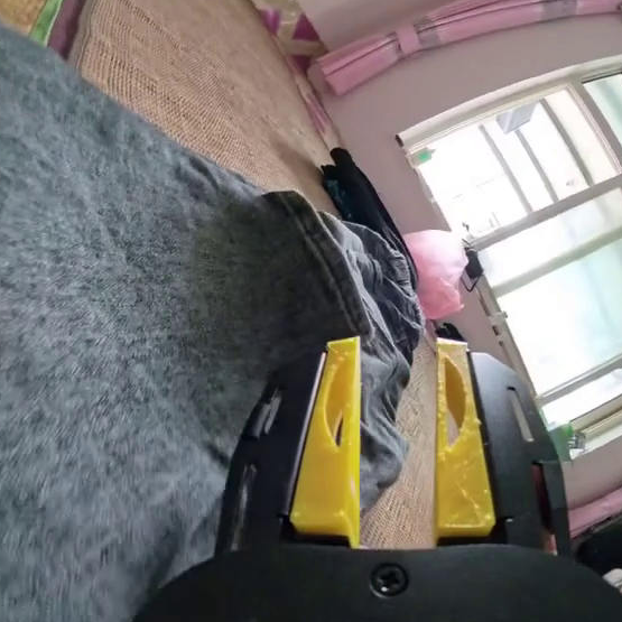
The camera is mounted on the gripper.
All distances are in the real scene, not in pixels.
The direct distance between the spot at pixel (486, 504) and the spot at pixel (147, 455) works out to 119 mm.
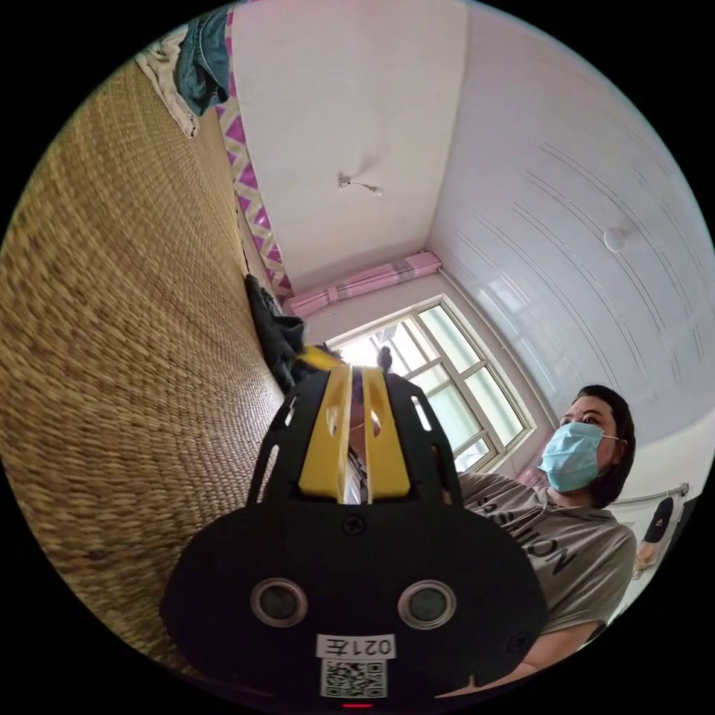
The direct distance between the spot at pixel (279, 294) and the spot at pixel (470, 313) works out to 2234 mm.
